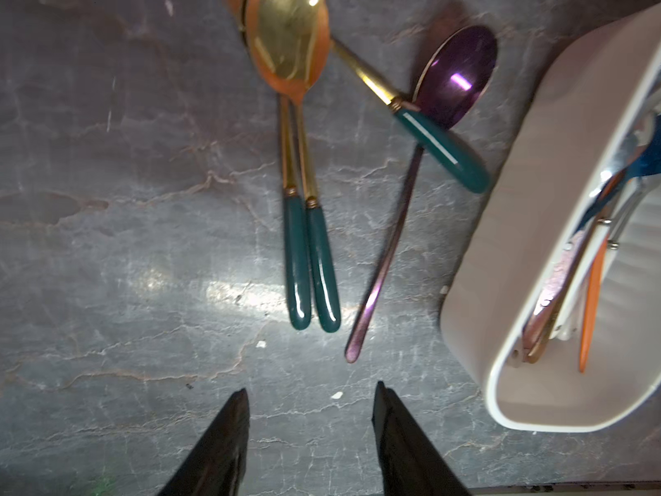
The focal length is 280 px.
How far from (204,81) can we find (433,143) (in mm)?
129

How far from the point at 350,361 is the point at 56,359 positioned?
0.19 m

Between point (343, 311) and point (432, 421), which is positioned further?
point (432, 421)

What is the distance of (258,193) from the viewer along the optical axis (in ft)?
0.53

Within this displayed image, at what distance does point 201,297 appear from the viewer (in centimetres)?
17.0

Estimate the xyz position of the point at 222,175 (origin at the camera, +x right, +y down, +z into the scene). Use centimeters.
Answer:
(-6.1, -3.8, 15.1)

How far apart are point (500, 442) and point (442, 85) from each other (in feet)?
1.12

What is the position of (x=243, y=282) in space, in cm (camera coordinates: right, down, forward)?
(-5.6, 2.1, 17.4)

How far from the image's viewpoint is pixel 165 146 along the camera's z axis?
139mm

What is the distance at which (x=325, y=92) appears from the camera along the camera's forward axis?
0.505 ft

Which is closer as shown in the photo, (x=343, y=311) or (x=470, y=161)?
(x=470, y=161)

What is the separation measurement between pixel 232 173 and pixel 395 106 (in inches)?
3.82

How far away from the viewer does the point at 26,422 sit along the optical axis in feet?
0.53

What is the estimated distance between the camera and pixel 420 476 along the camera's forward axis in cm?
6.2

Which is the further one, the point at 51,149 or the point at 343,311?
the point at 343,311

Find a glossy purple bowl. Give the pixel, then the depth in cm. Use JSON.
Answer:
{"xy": [453, 77], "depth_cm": 15.1}

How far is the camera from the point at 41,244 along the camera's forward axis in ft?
0.45

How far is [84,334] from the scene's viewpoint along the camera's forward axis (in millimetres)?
156
